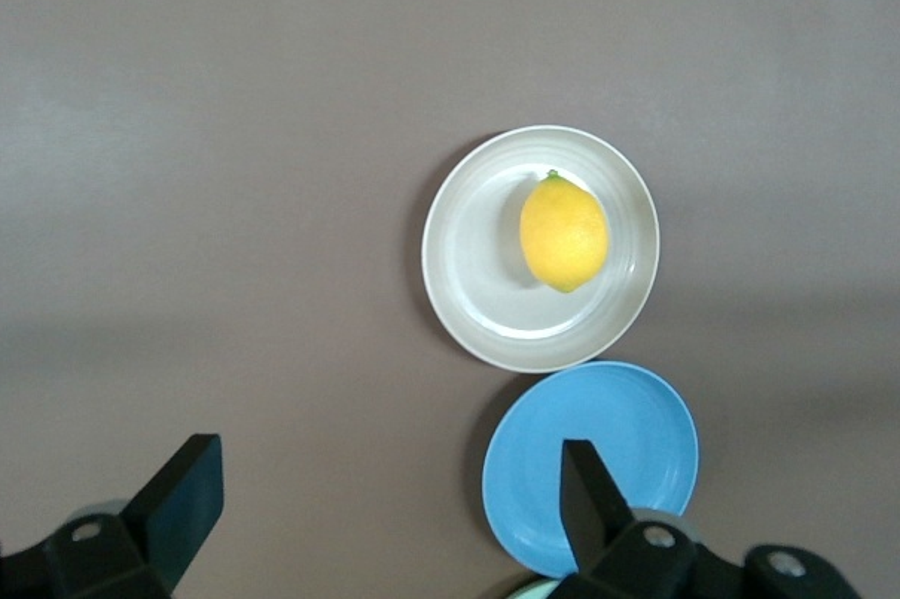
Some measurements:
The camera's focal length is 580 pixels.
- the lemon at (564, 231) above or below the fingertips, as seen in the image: above
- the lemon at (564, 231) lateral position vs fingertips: 4.3 in to the right
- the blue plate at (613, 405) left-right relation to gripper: right
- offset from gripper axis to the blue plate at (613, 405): 6.8 in to the right / 4.2 in down
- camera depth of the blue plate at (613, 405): 20.1 in
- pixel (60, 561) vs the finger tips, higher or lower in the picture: lower
